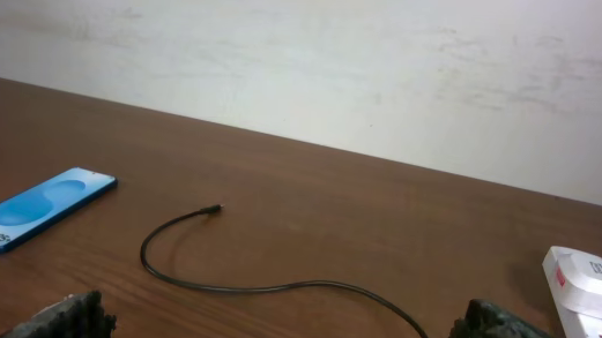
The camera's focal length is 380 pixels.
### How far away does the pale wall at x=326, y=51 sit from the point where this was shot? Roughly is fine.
It's 596 mm away.

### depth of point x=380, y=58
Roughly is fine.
That's 574 mm.

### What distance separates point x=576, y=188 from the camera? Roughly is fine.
Roughly 561 mm.

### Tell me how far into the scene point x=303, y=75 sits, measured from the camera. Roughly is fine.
Depth: 624 mm.

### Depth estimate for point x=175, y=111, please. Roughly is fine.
I'd say 739 mm.

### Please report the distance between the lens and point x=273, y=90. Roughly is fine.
Roughly 653 mm.

